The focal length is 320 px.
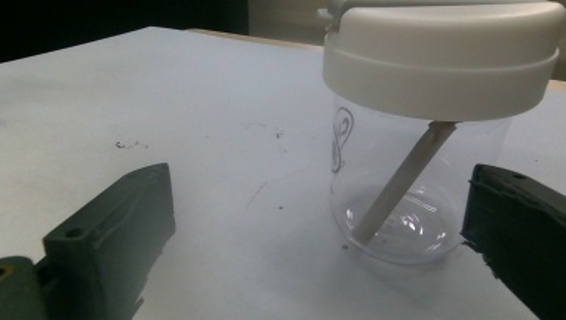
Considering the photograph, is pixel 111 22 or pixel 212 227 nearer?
pixel 212 227

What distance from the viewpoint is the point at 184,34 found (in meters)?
0.615

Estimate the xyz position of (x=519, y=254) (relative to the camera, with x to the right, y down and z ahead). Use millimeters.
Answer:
(54, 22, 73)

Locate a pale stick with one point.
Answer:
[400,181]

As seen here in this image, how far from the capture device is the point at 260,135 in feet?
0.940

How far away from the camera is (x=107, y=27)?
0.967m

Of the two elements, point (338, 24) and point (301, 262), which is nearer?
point (338, 24)

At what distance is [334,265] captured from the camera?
169 mm

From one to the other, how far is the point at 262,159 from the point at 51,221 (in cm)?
14.4

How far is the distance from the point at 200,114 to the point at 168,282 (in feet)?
0.638

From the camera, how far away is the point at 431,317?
0.144 m

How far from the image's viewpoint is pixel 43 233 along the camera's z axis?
0.629 feet

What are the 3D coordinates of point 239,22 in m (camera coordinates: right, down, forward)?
(-0.203, -0.639, 1.491)

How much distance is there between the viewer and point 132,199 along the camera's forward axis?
70 mm

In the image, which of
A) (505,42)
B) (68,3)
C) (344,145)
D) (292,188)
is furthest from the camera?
(68,3)

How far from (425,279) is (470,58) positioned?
112mm

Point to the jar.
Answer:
(420, 126)

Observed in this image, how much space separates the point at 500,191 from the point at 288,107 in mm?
271

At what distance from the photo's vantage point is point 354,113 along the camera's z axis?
13.5cm
